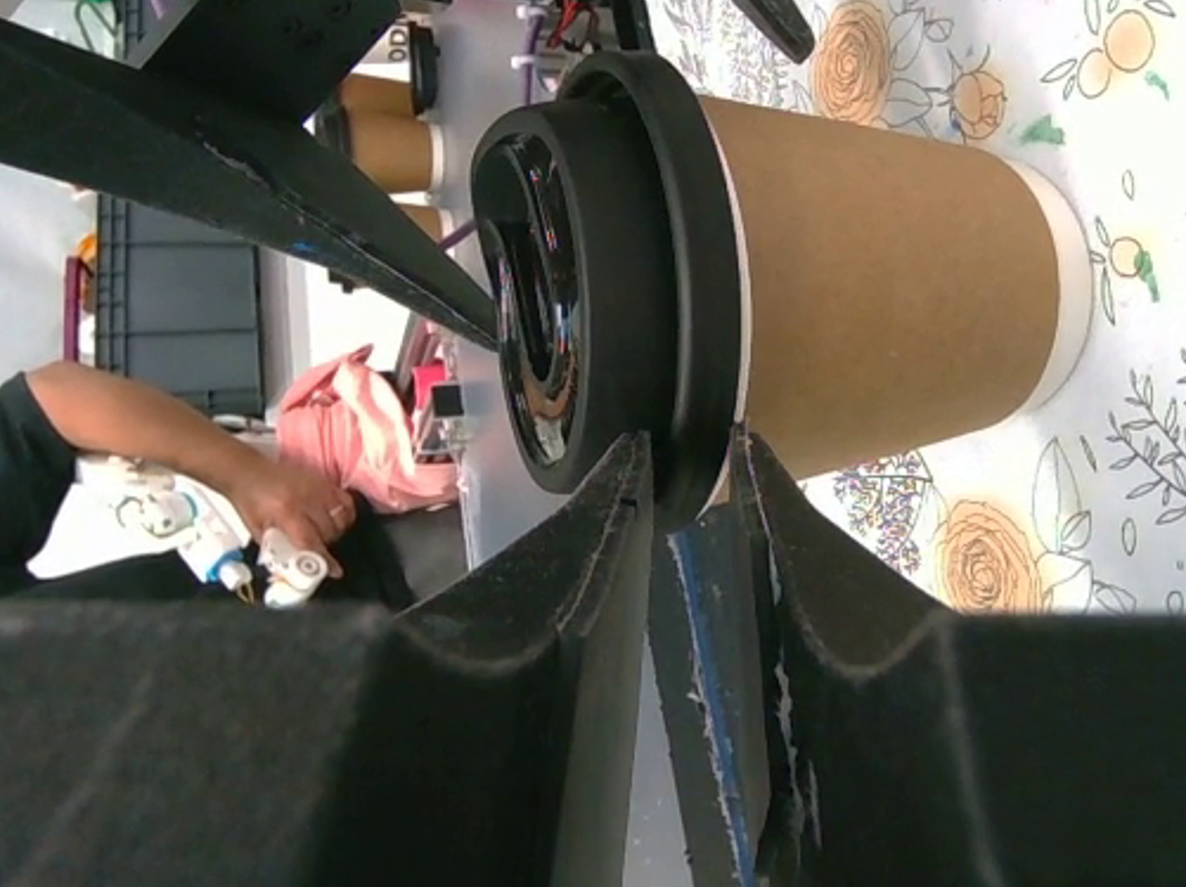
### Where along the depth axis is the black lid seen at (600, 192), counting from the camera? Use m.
Maybe 0.143 m.

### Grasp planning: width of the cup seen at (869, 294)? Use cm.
It measures about 7.2 cm.

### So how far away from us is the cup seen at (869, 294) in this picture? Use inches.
6.4 in from the camera.

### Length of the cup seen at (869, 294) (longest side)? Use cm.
About 11.7 cm, I think.

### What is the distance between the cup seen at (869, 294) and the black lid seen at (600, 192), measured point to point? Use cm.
Close to 5.1 cm.

